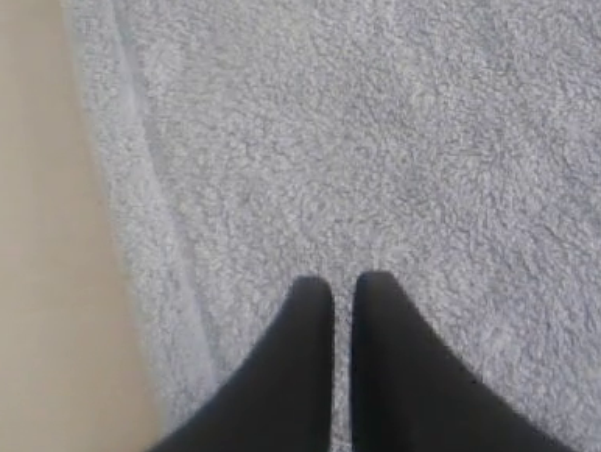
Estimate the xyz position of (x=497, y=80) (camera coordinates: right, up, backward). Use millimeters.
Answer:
(63, 46, -239)

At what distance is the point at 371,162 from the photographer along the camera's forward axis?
0.24 metres

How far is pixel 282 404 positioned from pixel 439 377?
0.02m

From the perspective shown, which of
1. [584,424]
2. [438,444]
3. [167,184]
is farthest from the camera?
[167,184]

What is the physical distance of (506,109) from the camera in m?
0.24

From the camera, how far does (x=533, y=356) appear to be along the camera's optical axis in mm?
230

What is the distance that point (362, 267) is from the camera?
236 millimetres

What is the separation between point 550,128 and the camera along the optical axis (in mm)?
236

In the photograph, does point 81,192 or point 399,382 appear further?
point 81,192

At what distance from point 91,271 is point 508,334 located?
0.13m

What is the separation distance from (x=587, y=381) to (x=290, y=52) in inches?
5.36

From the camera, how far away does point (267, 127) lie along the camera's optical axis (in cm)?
24.5

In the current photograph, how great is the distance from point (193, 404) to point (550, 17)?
164 millimetres

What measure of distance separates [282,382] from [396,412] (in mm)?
13

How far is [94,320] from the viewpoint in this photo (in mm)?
246

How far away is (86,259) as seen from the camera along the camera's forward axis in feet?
0.81

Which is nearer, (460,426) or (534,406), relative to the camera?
(460,426)

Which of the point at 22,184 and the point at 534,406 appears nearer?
the point at 534,406

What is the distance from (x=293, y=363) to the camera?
0.291 feet

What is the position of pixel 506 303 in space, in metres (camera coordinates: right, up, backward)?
(0.062, -0.023, -0.232)

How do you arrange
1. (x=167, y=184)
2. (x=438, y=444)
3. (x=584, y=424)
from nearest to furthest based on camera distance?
1. (x=438, y=444)
2. (x=584, y=424)
3. (x=167, y=184)

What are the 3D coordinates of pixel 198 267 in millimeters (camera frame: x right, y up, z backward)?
(-31, -13, -241)
